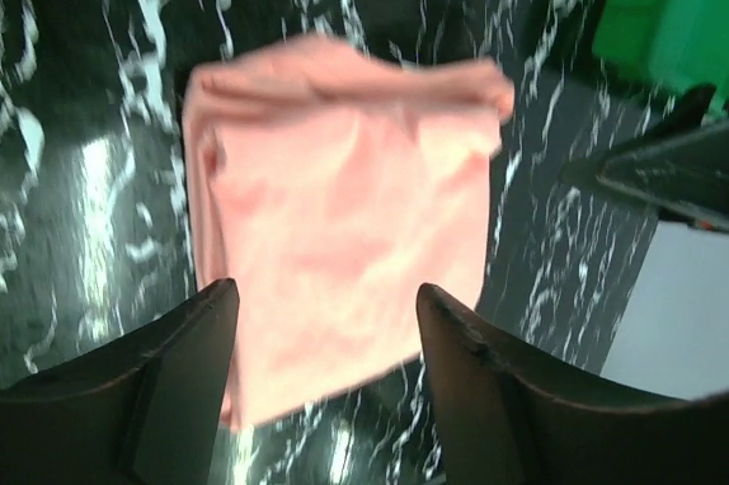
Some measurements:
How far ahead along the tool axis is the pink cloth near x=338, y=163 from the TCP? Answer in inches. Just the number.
5.3

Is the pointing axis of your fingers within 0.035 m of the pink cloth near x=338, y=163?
no

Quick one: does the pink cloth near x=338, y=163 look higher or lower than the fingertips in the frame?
higher

